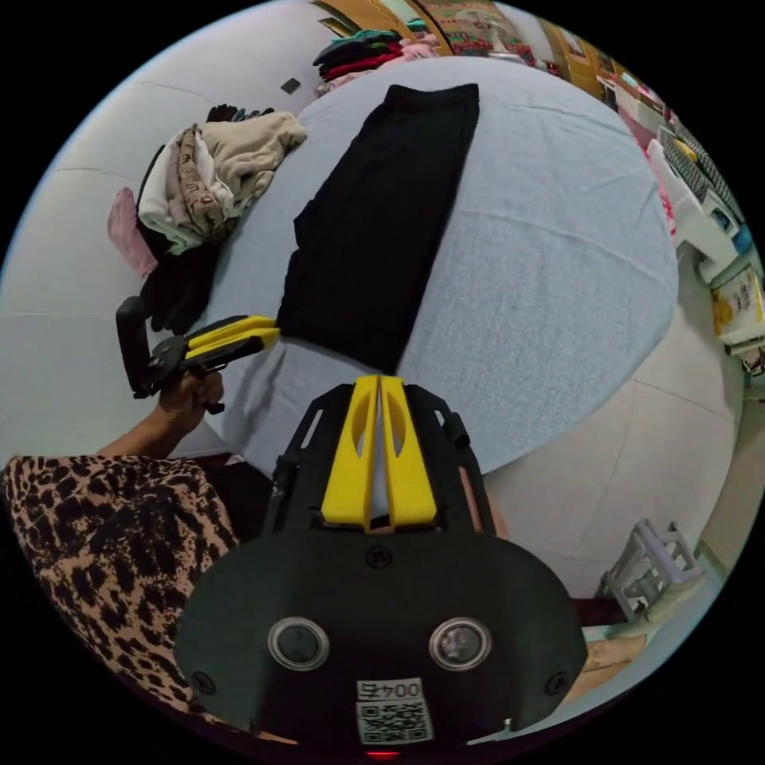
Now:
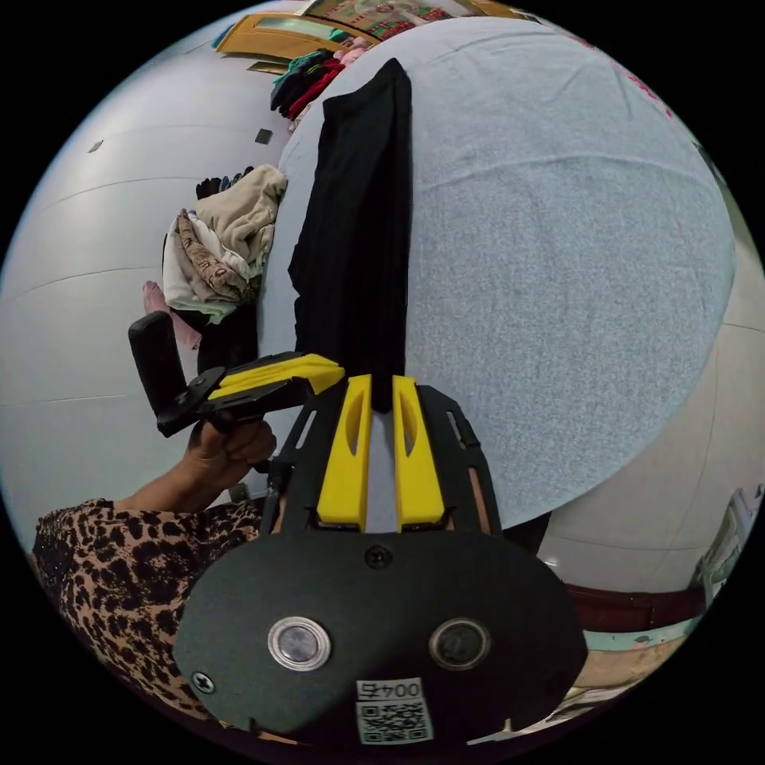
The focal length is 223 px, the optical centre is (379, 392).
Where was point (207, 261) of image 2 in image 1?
[196, 185]
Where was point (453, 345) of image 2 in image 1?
[460, 330]
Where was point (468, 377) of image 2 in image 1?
[467, 355]
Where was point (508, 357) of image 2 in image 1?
[499, 347]
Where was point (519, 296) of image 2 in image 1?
[515, 310]
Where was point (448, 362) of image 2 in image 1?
[452, 341]
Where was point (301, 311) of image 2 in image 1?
[299, 267]
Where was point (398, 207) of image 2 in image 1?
[439, 212]
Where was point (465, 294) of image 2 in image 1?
[477, 297]
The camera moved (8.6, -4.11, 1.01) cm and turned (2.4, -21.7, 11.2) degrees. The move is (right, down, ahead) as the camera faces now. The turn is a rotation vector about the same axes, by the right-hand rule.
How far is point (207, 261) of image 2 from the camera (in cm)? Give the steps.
Same point in image 1: (196, 185)
Lens distortion: too large to triangulate
Depth ≈ 44.3 cm
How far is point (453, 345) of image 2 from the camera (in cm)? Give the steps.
Same point in image 1: (460, 330)
Lens distortion: small
With the camera's turn undone = (460, 330) rotated by (-2.4, 21.7, -11.2) degrees = (557, 299)
Shift in x = 557 - 453 = 104 px
Pixels from centre = 557 - 379 = 178 px
Depth = (focal length * move right - pixels from centre * move ahead) / shift = (223 * 8.6 - 178 * 1.01) / 104 = (1917.8 - 179.78) / 104 = 1738.02 / 104 = 16.7 cm
